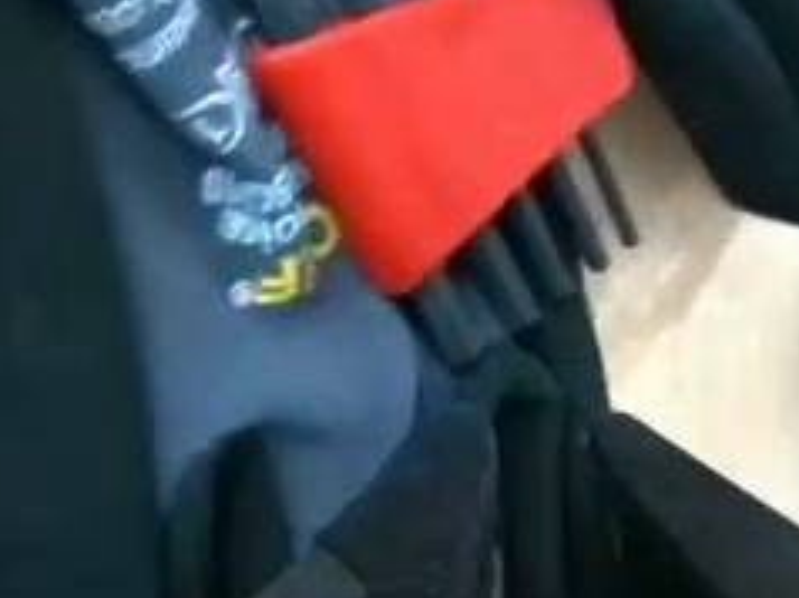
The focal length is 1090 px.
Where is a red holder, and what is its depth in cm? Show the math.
Position in the image: (434, 95)
Edges: (315, 183), (609, 8)
Size in the image = √((609 − 315)² + (183 − 8)²) = 342 px
Actual size ≈ 3.6 cm
Depth = focal length × actual size ÷ size in the image = 1090 × 3.6 ÷ 342 = 11.5 cm
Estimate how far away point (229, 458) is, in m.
0.109
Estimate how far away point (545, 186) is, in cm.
12.1
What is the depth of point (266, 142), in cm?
10.4
